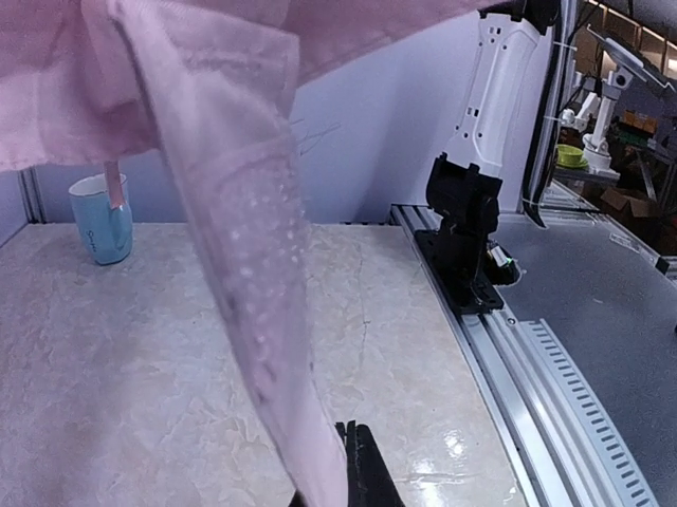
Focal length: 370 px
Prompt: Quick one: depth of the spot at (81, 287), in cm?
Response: 40.4 cm

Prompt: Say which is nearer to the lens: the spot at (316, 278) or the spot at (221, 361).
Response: the spot at (221, 361)

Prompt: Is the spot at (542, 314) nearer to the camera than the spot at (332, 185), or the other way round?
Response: the spot at (542, 314)

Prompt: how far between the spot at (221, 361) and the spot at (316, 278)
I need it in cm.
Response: 17.3 cm

